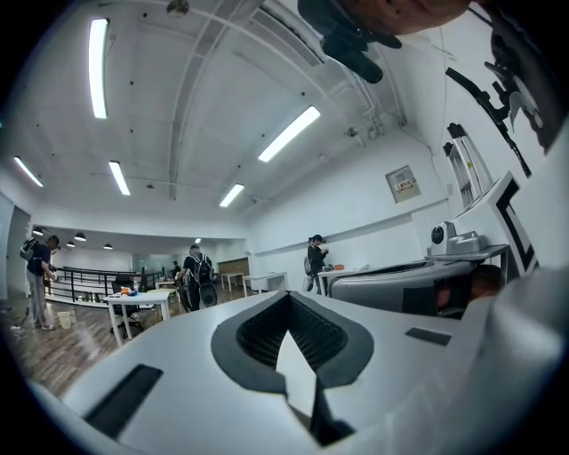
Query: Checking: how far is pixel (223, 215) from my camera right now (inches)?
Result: Roughly 180.7 in
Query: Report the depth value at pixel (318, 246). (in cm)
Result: Roughly 292.2 cm
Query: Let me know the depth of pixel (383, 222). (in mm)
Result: Roughly 2109 mm
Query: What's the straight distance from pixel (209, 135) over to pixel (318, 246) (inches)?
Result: Roughly 125.3 in
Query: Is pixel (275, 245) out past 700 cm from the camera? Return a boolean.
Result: False
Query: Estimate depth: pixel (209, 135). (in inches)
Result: Roughly 80.6 in
